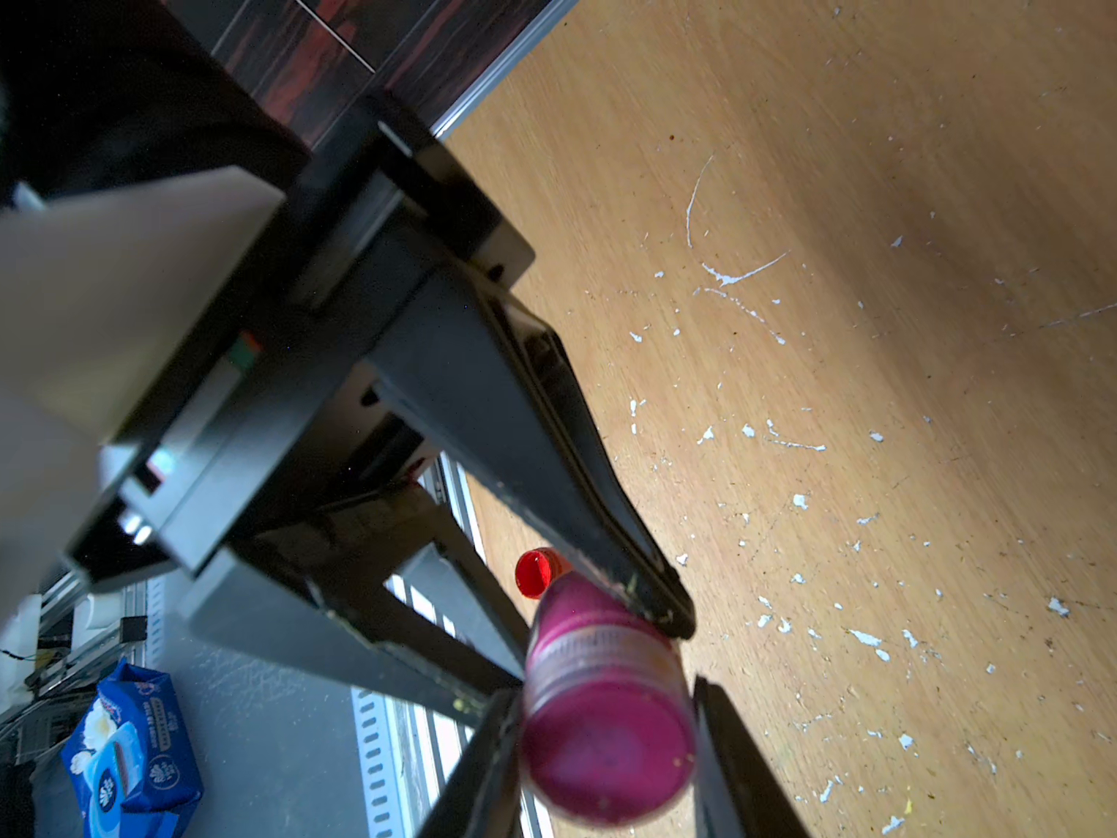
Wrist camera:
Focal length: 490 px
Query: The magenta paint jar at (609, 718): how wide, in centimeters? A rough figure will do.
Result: 3 centimeters.
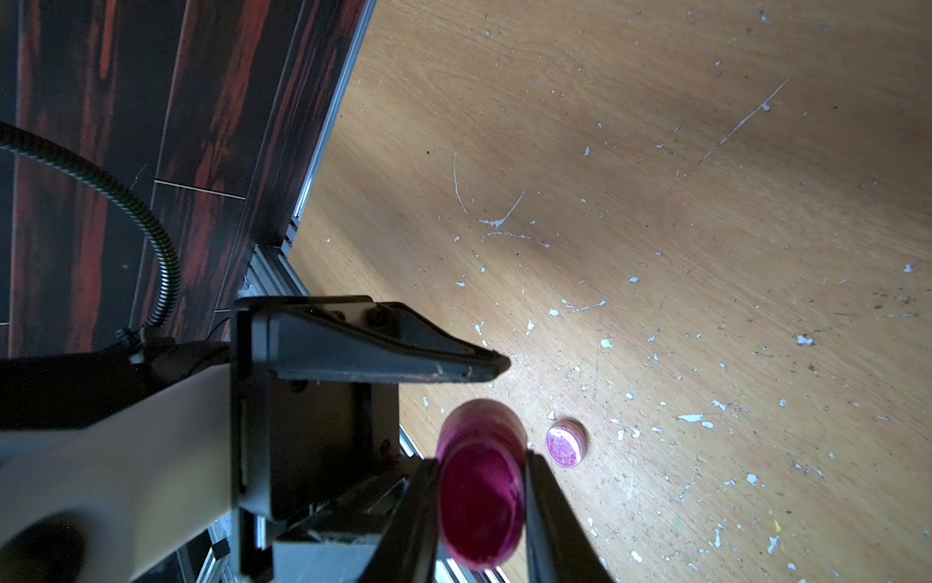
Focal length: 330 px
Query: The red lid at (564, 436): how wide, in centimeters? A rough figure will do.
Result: 4 centimeters.
